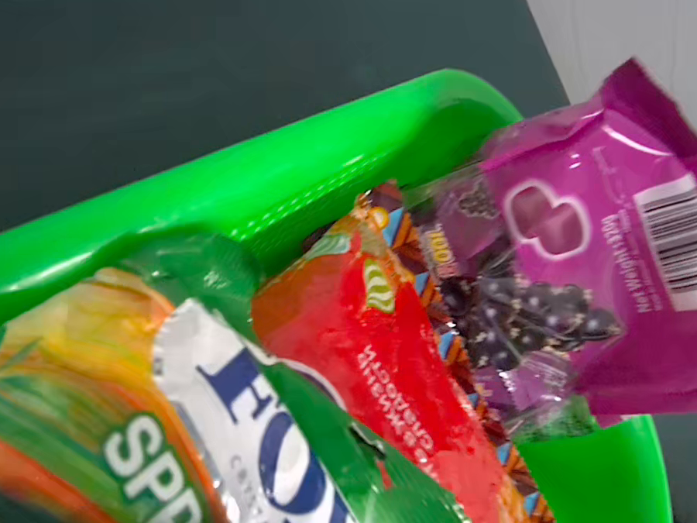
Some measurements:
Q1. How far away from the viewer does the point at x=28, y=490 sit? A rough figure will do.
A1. approximately 0.08 metres

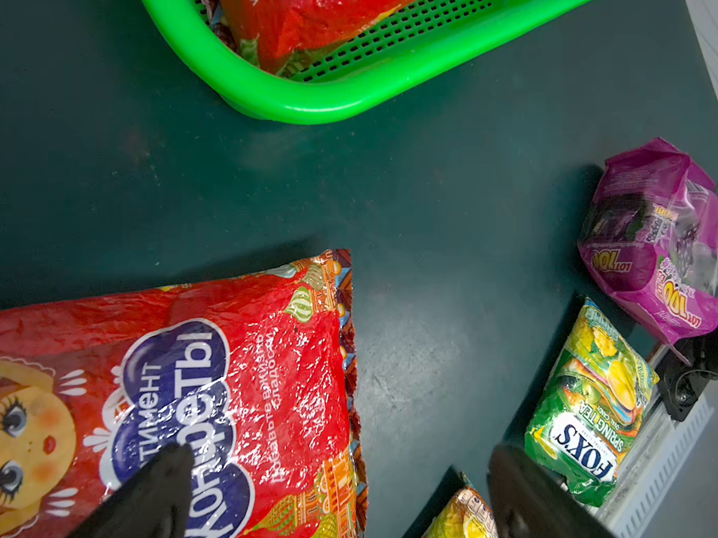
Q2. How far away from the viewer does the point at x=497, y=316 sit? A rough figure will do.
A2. approximately 0.33 metres

